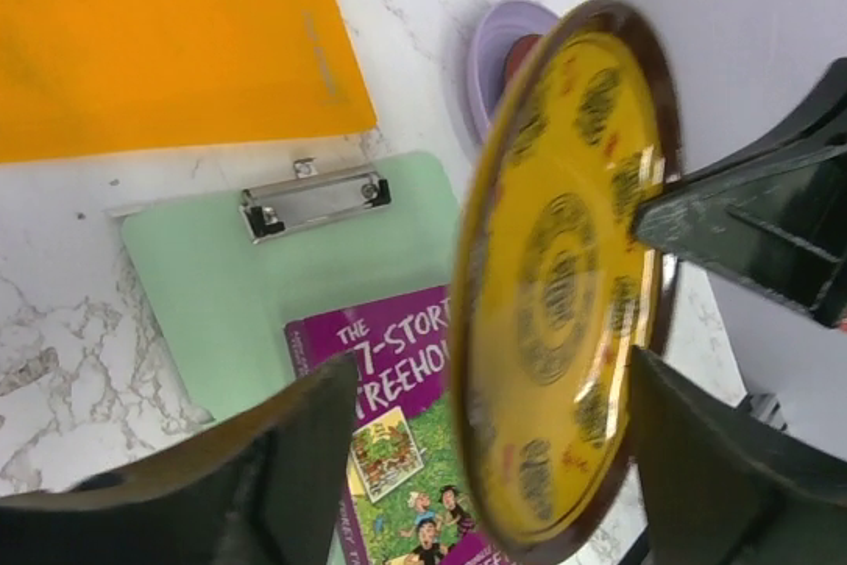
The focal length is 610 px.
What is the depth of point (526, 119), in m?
0.140
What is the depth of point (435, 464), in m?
0.351
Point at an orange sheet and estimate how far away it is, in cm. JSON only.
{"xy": [167, 28], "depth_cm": 31.1}
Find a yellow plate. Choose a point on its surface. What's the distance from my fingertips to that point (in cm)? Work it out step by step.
Where the fingertips would meet: pixel (490, 365), depth ≈ 14.9 cm
Yellow plate: pixel (559, 291), depth ≈ 18.5 cm
Forward = object depth − fingertip depth = 18.5 − 14.9 = 3.6 cm
Right of the fingertips ≈ 2.0 cm
Down from the fingertips ≈ -1.8 cm
Straight-line distance = √(forward² + right² + down²) = √(3.6² + 2.0² + (-1.8)²) = 4.5 cm
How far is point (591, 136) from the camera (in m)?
0.180
